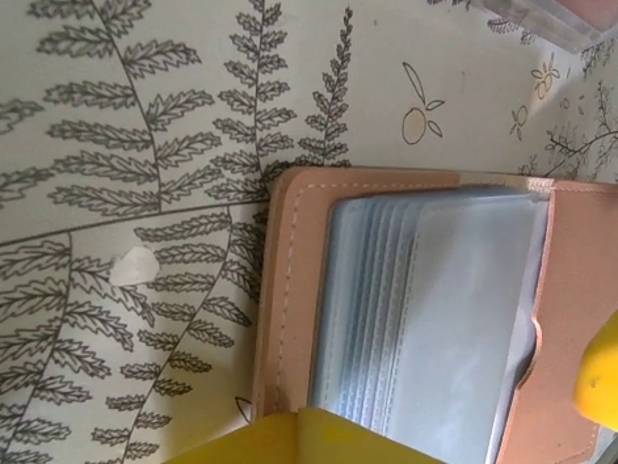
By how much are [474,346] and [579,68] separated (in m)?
0.104

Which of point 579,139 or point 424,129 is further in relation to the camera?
point 579,139

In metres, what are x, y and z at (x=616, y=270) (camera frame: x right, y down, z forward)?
(0.108, 0.014, 0.183)

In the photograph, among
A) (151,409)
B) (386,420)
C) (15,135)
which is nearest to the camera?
(15,135)

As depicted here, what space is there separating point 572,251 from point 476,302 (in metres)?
0.060

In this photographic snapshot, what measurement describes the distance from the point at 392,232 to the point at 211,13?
4.8 centimetres

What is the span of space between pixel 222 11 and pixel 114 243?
37 millimetres

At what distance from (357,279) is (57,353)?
0.051 metres

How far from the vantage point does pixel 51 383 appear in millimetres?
67

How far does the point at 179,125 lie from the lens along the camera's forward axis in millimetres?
73

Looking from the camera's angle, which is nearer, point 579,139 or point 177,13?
point 177,13

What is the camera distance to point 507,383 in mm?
151

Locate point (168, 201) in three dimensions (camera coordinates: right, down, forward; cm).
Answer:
(-2.1, -0.4, 7.4)

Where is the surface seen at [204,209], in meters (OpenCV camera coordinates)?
(-0.016, -0.003, 0.079)

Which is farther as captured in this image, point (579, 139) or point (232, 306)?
point (579, 139)

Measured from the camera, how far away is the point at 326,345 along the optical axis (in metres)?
0.094

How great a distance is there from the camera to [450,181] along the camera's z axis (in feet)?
0.387

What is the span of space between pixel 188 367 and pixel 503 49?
0.109 metres

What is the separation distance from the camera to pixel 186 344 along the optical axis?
8.2cm

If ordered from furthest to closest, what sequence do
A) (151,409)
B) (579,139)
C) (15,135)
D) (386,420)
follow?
(579,139)
(386,420)
(151,409)
(15,135)

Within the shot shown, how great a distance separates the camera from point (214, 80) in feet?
0.247

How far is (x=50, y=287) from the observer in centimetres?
6.4

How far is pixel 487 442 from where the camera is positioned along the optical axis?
0.142 m
